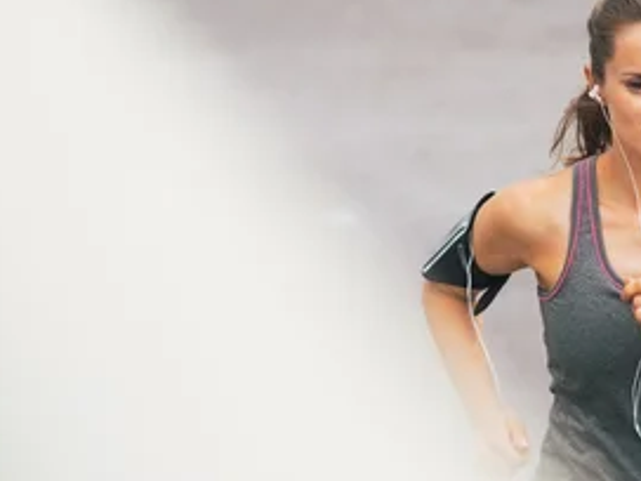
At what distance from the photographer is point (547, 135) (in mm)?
7926

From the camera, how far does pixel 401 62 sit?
8793 millimetres

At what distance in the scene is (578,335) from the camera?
329 cm

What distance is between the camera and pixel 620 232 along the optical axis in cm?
329

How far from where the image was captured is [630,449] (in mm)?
3388

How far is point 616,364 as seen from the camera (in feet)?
10.8
